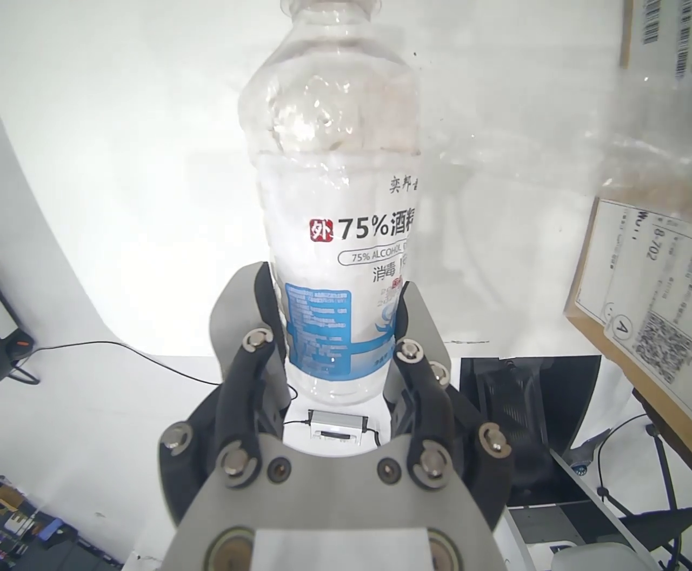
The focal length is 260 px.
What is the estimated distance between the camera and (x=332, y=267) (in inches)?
3.53

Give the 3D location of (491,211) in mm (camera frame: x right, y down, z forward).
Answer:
(101, -49, 166)

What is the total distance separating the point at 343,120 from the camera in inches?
2.84

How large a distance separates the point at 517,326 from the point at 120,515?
379.5 cm

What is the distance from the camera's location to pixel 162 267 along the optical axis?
21.5 centimetres

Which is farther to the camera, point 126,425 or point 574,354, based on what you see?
point 126,425

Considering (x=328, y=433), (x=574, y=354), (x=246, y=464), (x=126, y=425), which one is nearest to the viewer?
(x=246, y=464)

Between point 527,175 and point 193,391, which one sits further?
point 193,391

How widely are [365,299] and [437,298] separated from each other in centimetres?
12.4

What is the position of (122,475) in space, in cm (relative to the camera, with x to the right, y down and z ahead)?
(-164.8, 144.4, 182.5)

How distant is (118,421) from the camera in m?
1.49

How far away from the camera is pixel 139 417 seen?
1431 millimetres

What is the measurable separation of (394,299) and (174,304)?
0.21 meters

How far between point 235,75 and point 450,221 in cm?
16.0

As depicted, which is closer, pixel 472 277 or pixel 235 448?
pixel 235 448

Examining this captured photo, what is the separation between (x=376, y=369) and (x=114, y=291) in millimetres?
259

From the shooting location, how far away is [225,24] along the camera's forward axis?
0.434 ft

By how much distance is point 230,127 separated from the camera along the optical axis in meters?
0.16

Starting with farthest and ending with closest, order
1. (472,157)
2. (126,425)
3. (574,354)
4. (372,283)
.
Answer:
(126,425) > (574,354) > (472,157) > (372,283)

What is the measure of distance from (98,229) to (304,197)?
227mm

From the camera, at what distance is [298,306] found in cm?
10.2

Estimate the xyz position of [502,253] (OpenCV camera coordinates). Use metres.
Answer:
(0.116, -0.023, 0.178)

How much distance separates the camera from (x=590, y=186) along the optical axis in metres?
0.15
